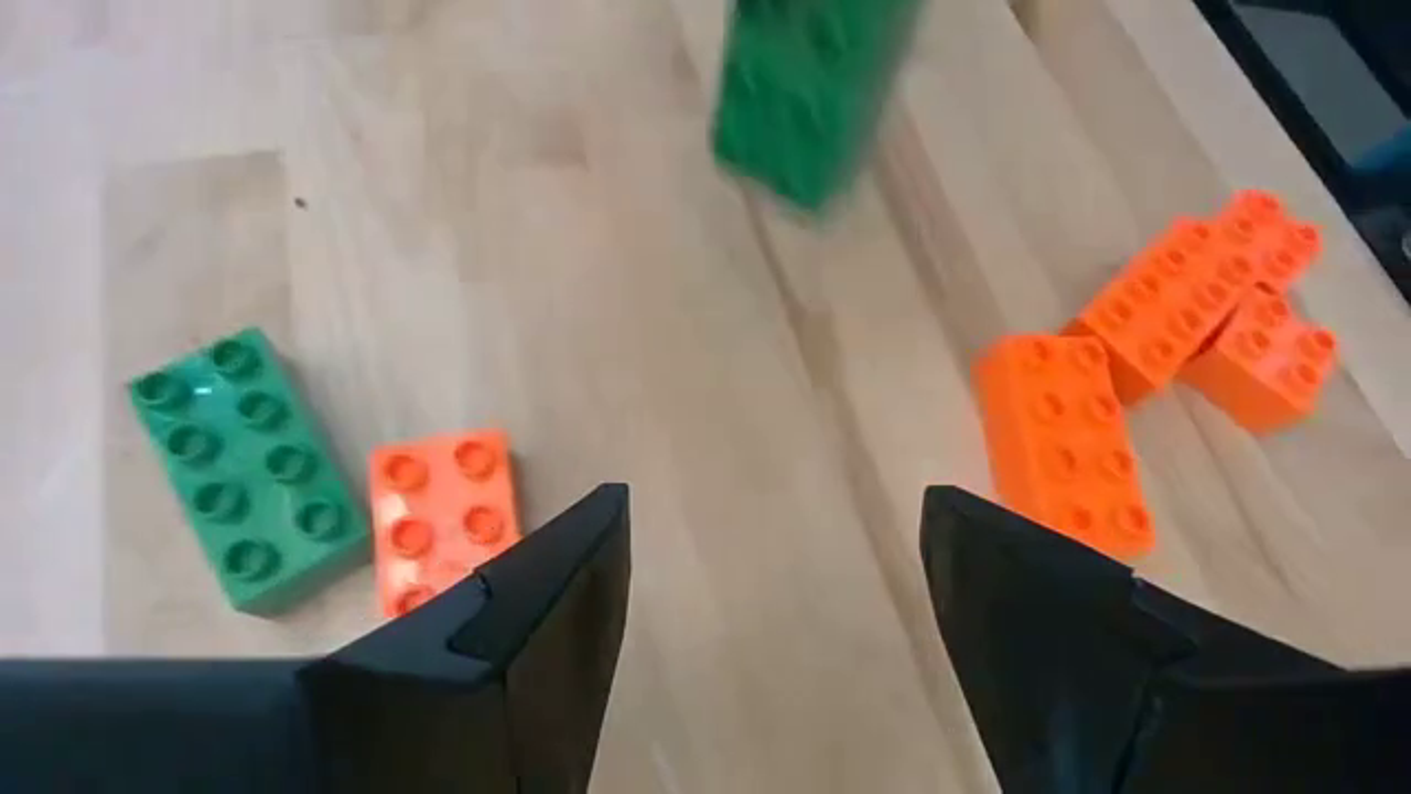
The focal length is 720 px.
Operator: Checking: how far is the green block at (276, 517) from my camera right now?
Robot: 16.1 centimeters
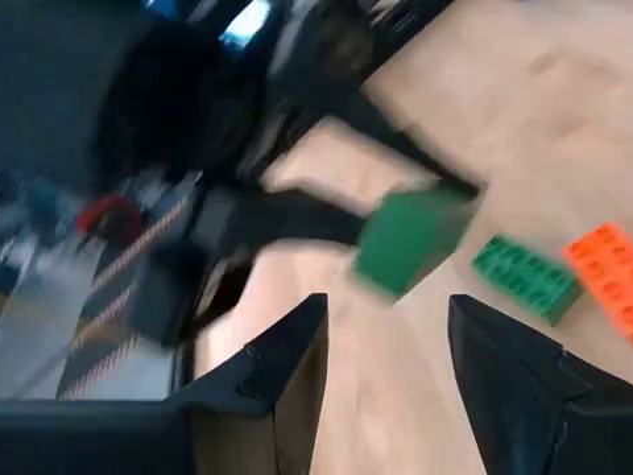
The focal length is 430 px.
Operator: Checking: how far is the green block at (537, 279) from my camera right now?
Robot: 25.7 centimeters
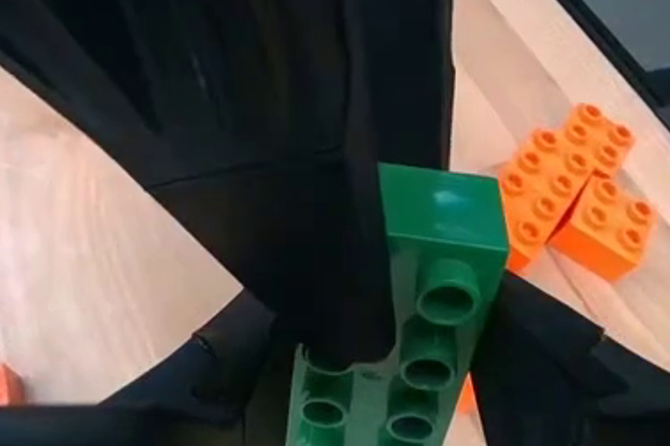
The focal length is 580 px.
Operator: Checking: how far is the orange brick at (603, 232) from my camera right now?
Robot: 23.4 centimeters
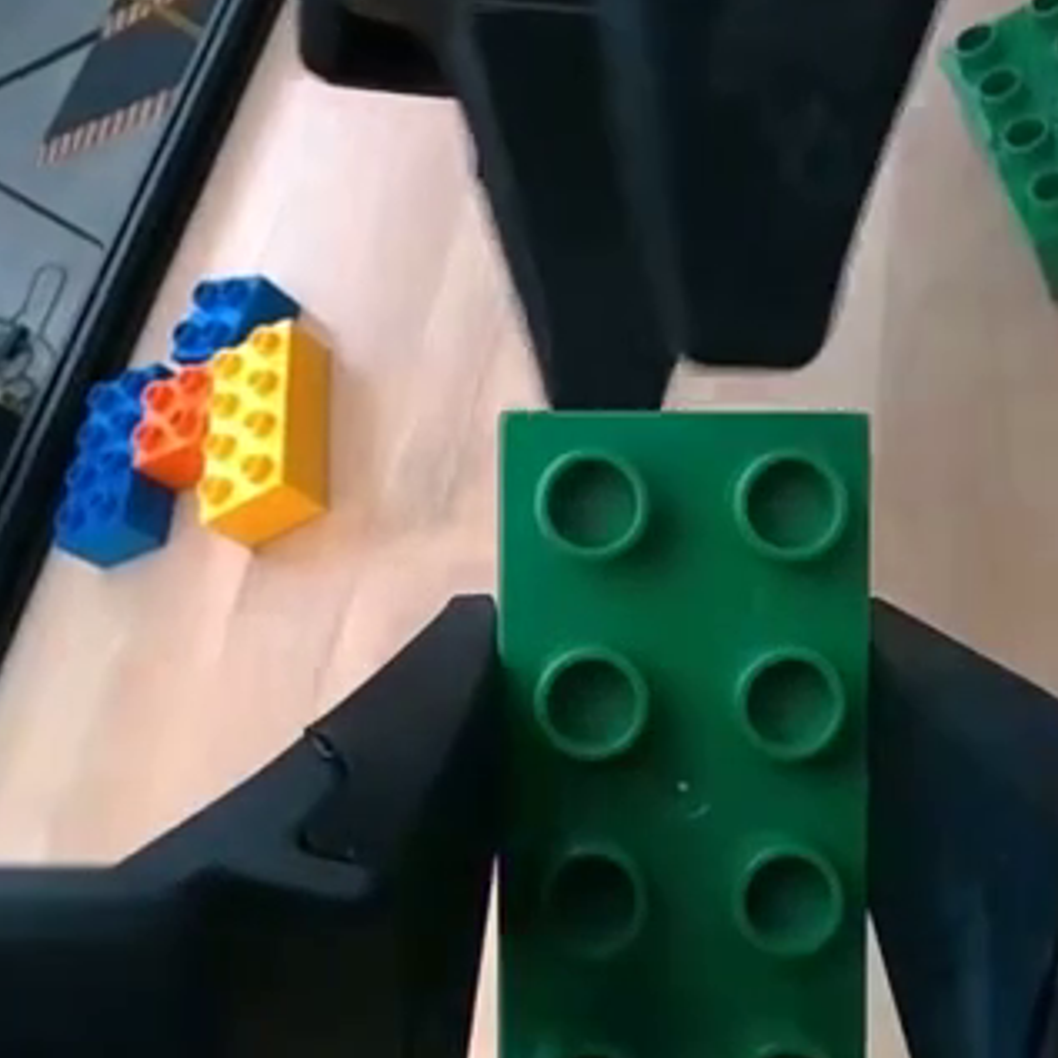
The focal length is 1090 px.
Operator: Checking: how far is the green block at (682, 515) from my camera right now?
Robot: 8.8 centimeters
